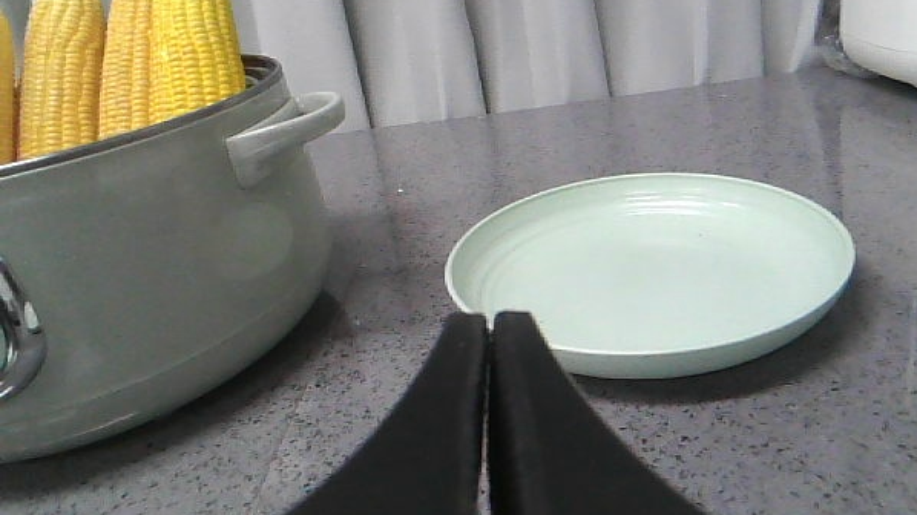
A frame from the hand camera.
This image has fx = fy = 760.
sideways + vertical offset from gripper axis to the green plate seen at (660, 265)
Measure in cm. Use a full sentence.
The in-plane displacement from the gripper axis to the green plate seen at (660, 265) amounts to 9.3 centimeters to the right and 11.9 centimeters down.
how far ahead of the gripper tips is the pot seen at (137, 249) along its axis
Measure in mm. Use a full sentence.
The approach-axis offset between the TCP and the pot seen at (137, 249) is 176 millimeters.
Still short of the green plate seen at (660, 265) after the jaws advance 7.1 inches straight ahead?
Yes.
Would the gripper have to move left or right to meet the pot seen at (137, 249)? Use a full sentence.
Aligning the TCP with the pot seen at (137, 249) requires a shift to the left.
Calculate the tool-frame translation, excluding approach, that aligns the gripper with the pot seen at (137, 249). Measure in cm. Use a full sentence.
Aligning the claw with the pot seen at (137, 249) in gripper coordinates takes 14.1 centimeters to the left and 6.6 centimeters down.
